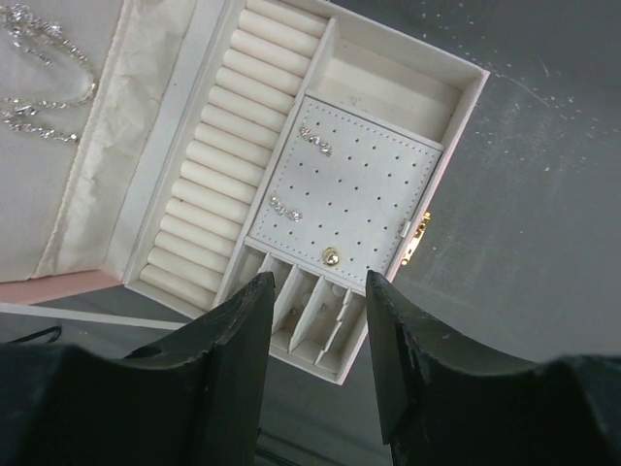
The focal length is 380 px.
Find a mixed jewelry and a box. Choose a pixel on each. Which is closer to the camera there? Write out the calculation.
Mixed jewelry: pixel (31, 33), depth ≈ 16.7 cm
Box: pixel (303, 109), depth ≈ 25.0 cm
Depths: 16.7 < 25.0
Closer: mixed jewelry
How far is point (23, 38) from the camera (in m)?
0.165
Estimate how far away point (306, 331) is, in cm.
28.0
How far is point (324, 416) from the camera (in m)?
0.349
